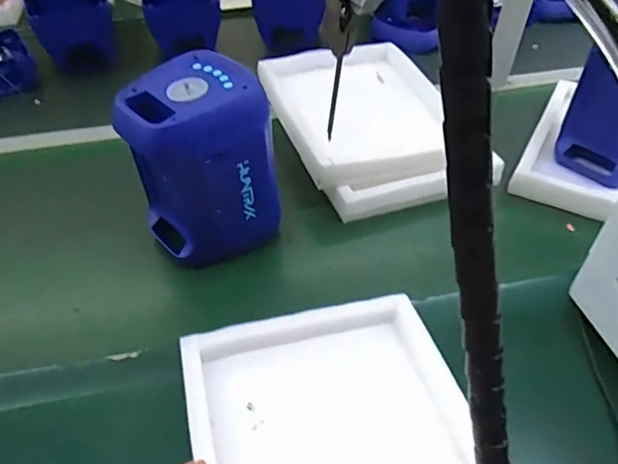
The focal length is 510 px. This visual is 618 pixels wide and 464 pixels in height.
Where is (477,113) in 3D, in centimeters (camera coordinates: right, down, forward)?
(6.6, -4.7, 20.9)

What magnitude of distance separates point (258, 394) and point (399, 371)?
166 millimetres

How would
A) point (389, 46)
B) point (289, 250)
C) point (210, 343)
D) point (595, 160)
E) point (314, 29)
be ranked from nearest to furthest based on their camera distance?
point (210, 343) → point (289, 250) → point (595, 160) → point (389, 46) → point (314, 29)

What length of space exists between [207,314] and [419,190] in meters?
0.388

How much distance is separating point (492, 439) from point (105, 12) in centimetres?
127.8

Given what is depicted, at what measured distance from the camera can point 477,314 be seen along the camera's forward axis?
252 millimetres

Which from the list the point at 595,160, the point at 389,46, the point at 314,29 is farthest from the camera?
the point at 314,29

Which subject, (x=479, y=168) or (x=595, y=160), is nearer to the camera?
(x=479, y=168)

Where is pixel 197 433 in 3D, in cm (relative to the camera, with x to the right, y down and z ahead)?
(-11.2, 20.1, 49.6)

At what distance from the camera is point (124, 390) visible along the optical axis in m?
0.611

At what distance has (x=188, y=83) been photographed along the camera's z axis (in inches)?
25.44

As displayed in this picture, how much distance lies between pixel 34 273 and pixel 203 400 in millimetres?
943

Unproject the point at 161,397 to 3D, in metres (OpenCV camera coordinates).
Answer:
(-0.188, 0.211, 0.632)

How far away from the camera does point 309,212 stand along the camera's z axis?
84.6cm

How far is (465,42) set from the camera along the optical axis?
19.4cm

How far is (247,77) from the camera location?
65.9cm

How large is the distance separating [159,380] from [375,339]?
275 mm

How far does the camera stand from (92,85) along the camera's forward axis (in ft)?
4.072

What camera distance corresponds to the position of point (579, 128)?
2.963 feet

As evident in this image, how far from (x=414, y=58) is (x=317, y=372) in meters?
0.885

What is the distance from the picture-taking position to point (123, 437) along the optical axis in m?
0.625

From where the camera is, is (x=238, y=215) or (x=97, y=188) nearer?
(x=238, y=215)

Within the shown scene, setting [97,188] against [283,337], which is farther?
[97,188]
